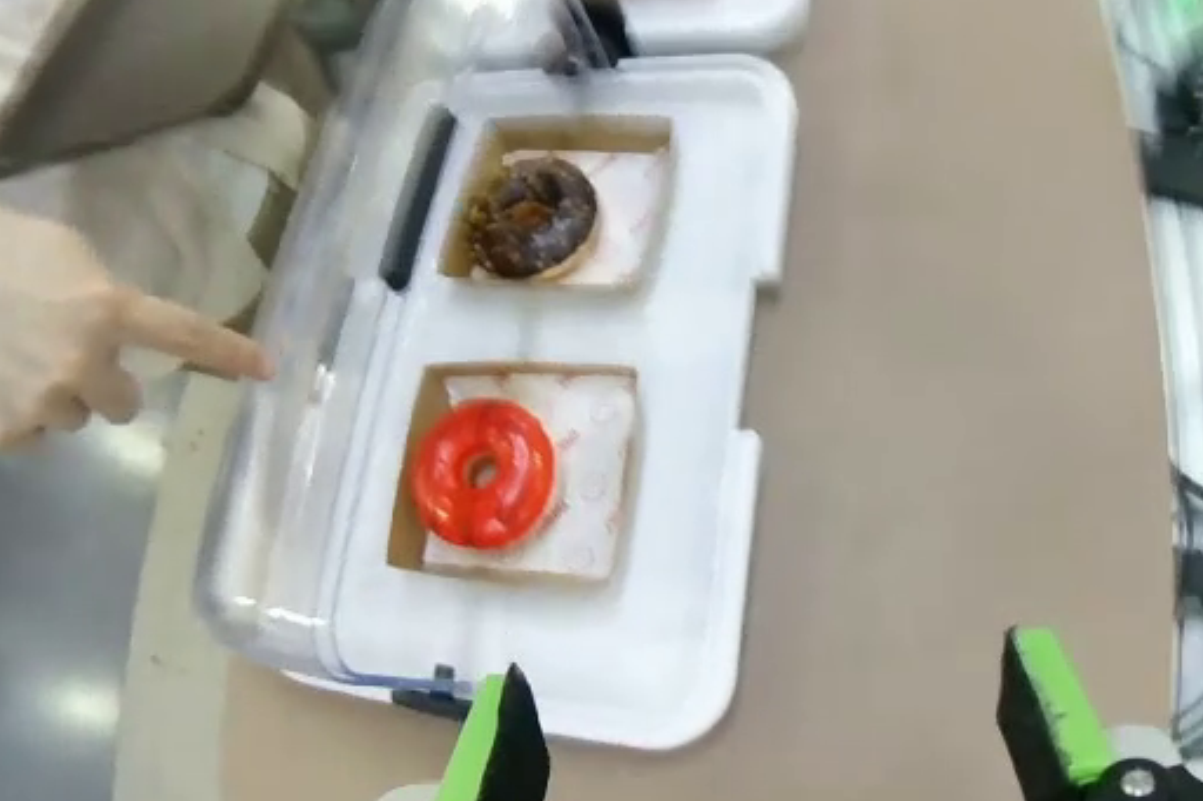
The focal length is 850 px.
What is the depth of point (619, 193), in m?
0.567
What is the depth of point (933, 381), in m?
0.494
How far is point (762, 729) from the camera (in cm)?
44.9
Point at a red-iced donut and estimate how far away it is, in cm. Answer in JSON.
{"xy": [487, 461], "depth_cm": 50.0}
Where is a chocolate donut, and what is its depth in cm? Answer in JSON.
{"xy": [534, 214], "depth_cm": 54.5}
